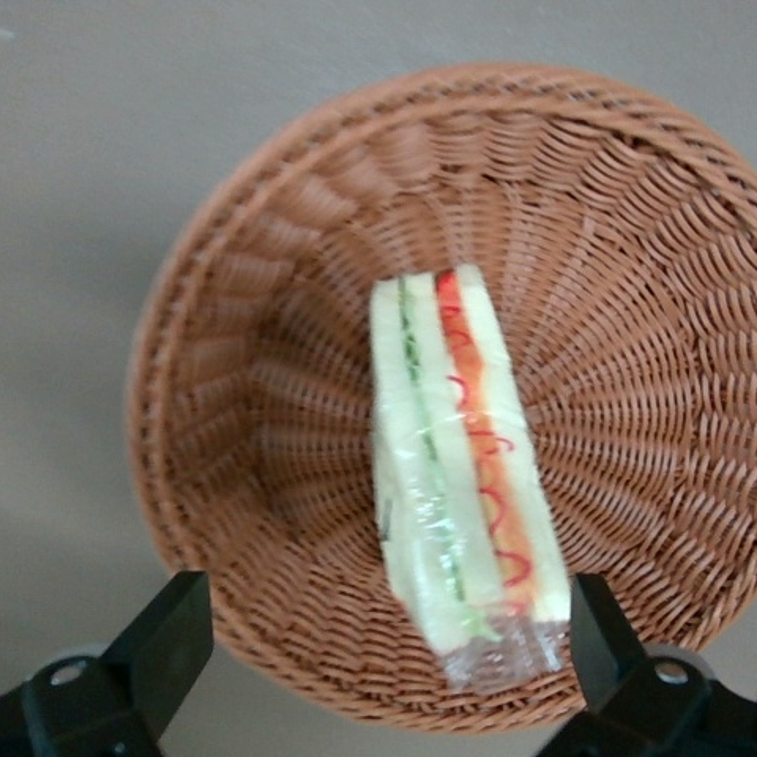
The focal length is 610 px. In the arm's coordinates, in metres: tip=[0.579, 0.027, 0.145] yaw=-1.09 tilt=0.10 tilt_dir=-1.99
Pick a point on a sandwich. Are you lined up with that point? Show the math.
Sandwich: at (461, 475)
Spot straight below the gripper: (395, 506)
Error right in the image ≈ 0.022 m
Error up in the image ≈ 0.010 m
Image right, in the arm's axes = (cos(yaw), sin(yaw)) = (cos(-1.09), sin(-1.09)) = (0.462, -0.887)
Image up, in the arm's axes = (-sin(yaw), cos(yaw)) = (0.887, 0.462)
Move = error right × image right + error up × image up = 0.022 × (0.462, -0.887) + 0.010 × (0.887, 0.462) = (0.019, -0.015) m
Goal = tip + move = (0.579, 0.027) + (0.019, -0.015) = (0.598, 0.012) m
Length of the move = √(0.019² + (-0.015)²) = 0.024 m
Lined up (within 0.02 m)? 0.024 ≥ 0.02, so no
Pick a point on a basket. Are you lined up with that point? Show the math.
Basket: at (689, 316)
Spot straight below the gripper: (395, 506)
Error right in the image ≈ 0.140 m
Error up in the image ≈ 0.051 m
Image right, in the arm's axes = (cos(yaw), sin(yaw)) = (cos(-1.09), sin(-1.09)) = (0.462, -0.887)
Image up, in the arm's axes = (-sin(yaw), cos(yaw)) = (0.887, 0.462)
Move = error right × image right + error up × image up = 0.140 × (0.462, -0.887) + 0.051 × (0.887, 0.462) = (0.110, -0.101) m
Goal = tip + move = (0.579, 0.027) + (0.110, -0.101) = (0.689, -0.074) m
Length of the move = √(0.110² + (-0.101)²) = 0.149 m
Lined up (within 0.02 m)? 0.149 ≥ 0.02, so no
